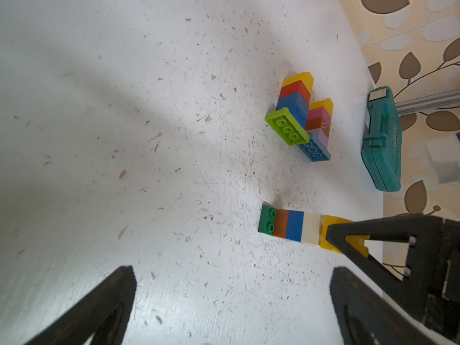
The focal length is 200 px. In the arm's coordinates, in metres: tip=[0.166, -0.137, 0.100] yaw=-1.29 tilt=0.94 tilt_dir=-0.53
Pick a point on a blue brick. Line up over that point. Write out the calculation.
Blue brick: pixel (295, 216)
Going straight down, the gripper lands at: (151, 241)
Error right in the picture ≈ 0.141 m
Error up in the picture ≈ 0.010 m
Picture right, in the arm's axes = (cos(yaw), sin(yaw)) = (cos(-1.29), sin(-1.29)) = (0.277, -0.961)
Picture up, in the arm's axes = (-sin(yaw), cos(yaw)) = (0.961, 0.277)
Move = error right × picture right + error up × picture up = 0.141 × (0.277, -0.961) + 0.010 × (0.961, 0.277) = (0.049, -0.133) m
Goal = tip + move = (0.166, -0.137) + (0.049, -0.133) = (0.215, -0.270) m
Distance to move = √(0.049² + (-0.133)²) = 0.142 m
Already lined up (within 0.02 m)? 0.142 ≥ 0.02, so no
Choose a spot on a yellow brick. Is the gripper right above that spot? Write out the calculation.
Yellow brick: pixel (304, 76)
Going straight down, the gripper lands at: (151, 241)
Error right in the picture ≈ 0.192 m
Error up in the picture ≈ 0.186 m
Picture right, in the arm's axes = (cos(yaw), sin(yaw)) = (cos(-1.29), sin(-1.29)) = (0.277, -0.961)
Picture up, in the arm's axes = (-sin(yaw), cos(yaw)) = (0.961, 0.277)
Move = error right × picture right + error up × picture up = 0.192 × (0.277, -0.961) + 0.186 × (0.961, 0.277) = (0.232, -0.133) m
Goal = tip + move = (0.166, -0.137) + (0.232, -0.133) = (0.398, -0.270) m
Distance to move = √(0.232² + (-0.133)²) = 0.267 m
Lined up (within 0.02 m)? 0.267 ≥ 0.02, so no
